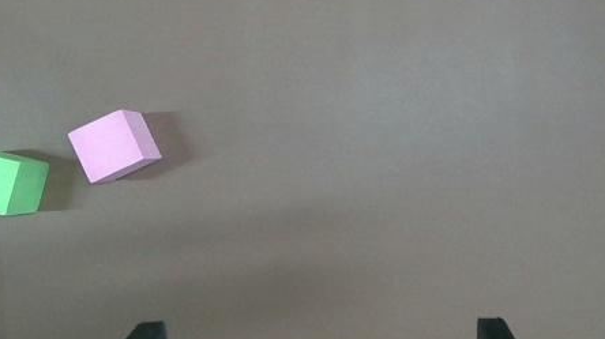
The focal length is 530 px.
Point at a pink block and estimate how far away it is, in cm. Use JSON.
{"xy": [115, 146], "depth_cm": 55.8}
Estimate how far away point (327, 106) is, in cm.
62.4
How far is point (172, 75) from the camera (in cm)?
62.1
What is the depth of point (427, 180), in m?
0.625
